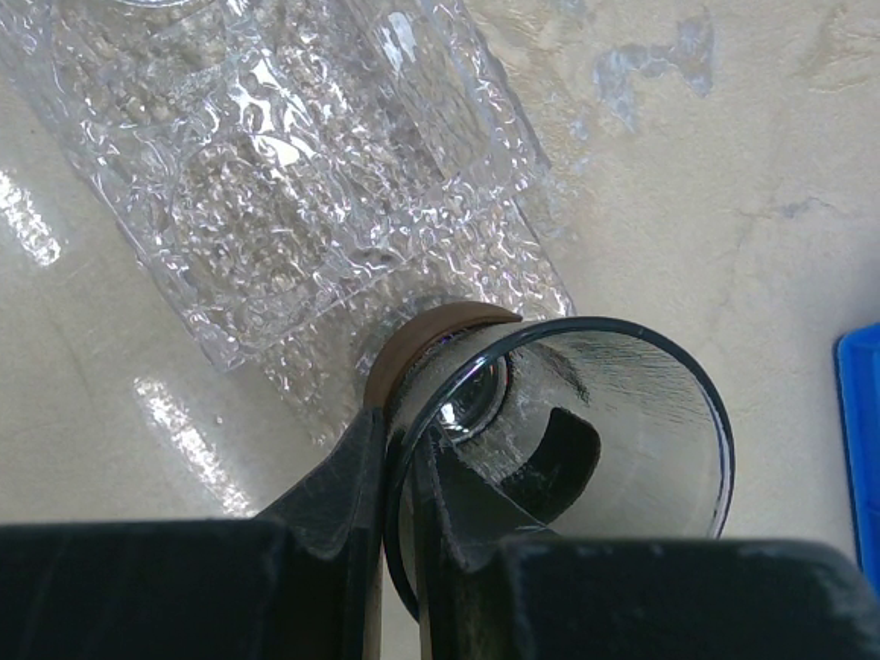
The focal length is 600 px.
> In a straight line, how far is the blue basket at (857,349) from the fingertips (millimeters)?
233 mm.
